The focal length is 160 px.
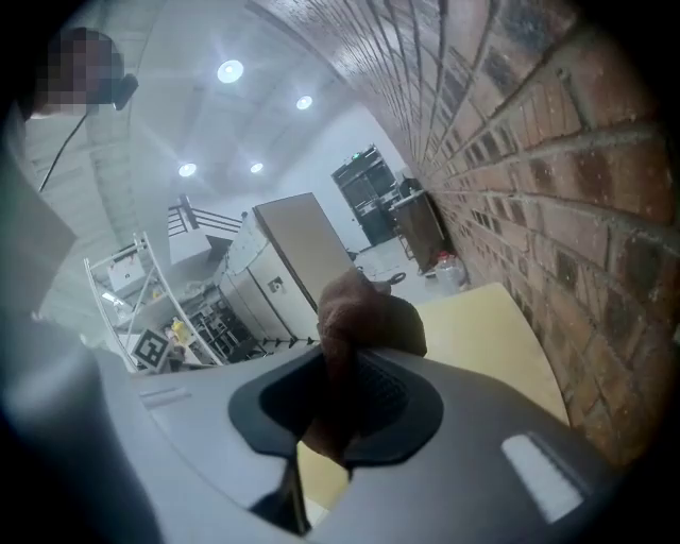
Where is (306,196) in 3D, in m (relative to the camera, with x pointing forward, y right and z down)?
(2.099, -0.454, -0.954)

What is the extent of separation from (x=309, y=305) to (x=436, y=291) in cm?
148.9

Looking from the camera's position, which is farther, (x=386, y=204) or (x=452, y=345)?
(x=386, y=204)

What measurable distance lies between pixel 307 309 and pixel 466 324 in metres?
1.685

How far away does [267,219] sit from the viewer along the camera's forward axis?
1629 mm

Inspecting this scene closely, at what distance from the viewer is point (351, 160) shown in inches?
181.06

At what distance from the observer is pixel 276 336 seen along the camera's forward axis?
2697 millimetres

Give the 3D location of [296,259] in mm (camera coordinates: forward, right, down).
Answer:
(1755, -473, -57)

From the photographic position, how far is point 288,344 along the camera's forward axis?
239.6cm

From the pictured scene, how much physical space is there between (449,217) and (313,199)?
175.1 centimetres

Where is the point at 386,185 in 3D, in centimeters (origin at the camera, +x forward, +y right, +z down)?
(469.7, 149.2, -253.2)

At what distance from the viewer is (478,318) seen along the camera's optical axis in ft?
1.064

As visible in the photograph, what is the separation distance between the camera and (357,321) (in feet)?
0.327

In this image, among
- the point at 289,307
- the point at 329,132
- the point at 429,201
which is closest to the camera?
the point at 429,201

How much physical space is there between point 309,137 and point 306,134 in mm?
173

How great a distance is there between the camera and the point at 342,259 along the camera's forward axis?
2.218 meters

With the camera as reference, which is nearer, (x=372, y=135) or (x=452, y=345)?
(x=452, y=345)

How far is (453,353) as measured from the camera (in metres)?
0.293

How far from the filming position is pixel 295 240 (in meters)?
1.807

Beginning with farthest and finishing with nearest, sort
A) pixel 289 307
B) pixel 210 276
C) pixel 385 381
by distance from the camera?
pixel 210 276, pixel 289 307, pixel 385 381

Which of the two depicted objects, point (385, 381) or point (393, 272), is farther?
point (393, 272)

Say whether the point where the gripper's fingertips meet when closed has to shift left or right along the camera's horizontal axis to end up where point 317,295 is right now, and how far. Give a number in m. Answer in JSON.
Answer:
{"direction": "left", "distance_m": 0.247}

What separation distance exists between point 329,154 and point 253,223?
4589 millimetres

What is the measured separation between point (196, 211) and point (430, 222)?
5.536 m

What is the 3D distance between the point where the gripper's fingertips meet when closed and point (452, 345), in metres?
0.369

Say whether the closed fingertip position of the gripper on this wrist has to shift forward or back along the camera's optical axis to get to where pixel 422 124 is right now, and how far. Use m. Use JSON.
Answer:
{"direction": "forward", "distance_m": 0.317}

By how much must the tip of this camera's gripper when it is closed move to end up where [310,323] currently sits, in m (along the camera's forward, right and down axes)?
(1.830, -0.353, 0.687)
